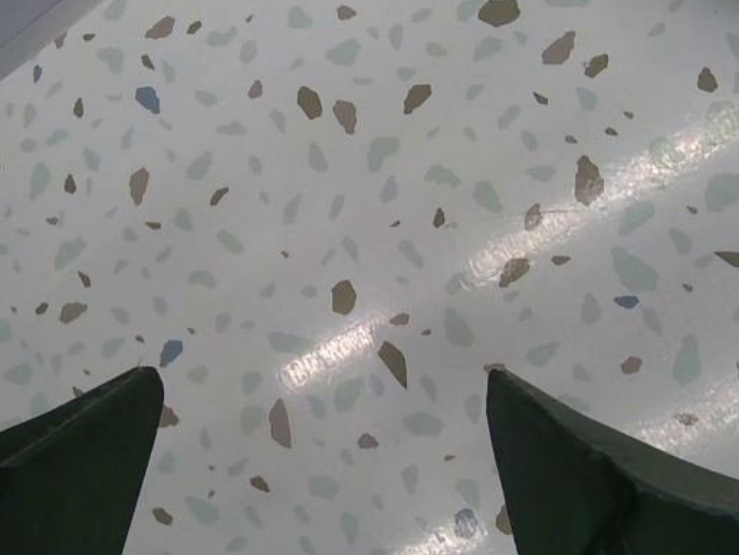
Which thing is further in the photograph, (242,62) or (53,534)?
(242,62)

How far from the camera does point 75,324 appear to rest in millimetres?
341

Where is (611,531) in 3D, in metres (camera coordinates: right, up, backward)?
(0.034, -0.036, -0.078)

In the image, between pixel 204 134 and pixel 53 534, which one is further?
pixel 204 134

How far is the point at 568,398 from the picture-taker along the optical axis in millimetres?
285

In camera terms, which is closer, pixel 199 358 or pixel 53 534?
pixel 53 534

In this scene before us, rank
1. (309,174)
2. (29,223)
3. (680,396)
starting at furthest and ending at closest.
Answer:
1. (29,223)
2. (309,174)
3. (680,396)

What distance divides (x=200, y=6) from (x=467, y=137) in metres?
0.181

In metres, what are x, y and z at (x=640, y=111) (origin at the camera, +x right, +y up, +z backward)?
(0.136, 0.084, -0.286)

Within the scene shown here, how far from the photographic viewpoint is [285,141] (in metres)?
0.321

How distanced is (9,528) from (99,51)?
343 millimetres

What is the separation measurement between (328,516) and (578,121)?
0.817 feet

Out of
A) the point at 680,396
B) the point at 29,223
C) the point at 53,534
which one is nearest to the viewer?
the point at 53,534

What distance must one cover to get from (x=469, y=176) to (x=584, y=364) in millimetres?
113

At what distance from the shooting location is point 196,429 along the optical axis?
1.058 feet

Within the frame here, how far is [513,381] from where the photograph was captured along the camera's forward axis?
12.7cm

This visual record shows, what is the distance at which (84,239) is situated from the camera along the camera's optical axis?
34.3 centimetres

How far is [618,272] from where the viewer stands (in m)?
0.284

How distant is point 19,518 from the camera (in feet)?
0.266

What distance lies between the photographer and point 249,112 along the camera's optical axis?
1.069 ft

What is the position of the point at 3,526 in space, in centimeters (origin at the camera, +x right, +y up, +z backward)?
(-5.3, -3.6, -7.8)

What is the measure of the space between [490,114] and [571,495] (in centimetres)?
24.3

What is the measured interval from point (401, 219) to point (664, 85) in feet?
0.483
